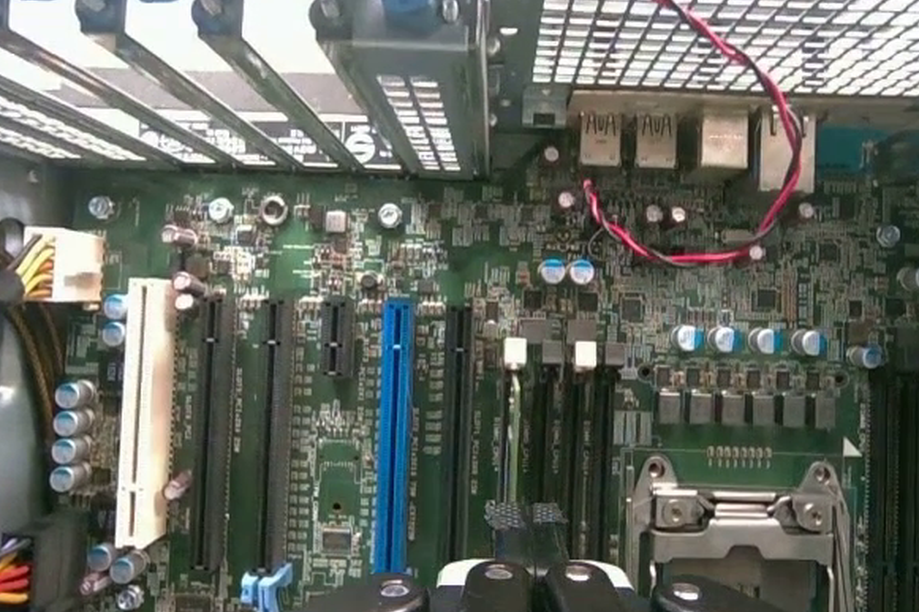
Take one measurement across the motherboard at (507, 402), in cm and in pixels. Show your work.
Actual size ~ 27.0 cm
Edges: (98, 404), (888, 402)
Apparent size = sqrt((888 - 98)**2 + (404 - 402)**2) = 790 px
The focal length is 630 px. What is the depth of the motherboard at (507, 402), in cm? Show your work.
Distance = focal length * actual size / apparent size = 630 * 27.0 / 790 = 21.5 cm
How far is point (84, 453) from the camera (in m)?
0.21
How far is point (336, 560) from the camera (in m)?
0.21
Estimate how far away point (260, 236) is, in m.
0.22
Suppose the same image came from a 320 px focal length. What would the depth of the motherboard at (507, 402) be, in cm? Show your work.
Distance = focal length * actual size / apparent size = 320 * 27.0 / 790 = 10.9 cm
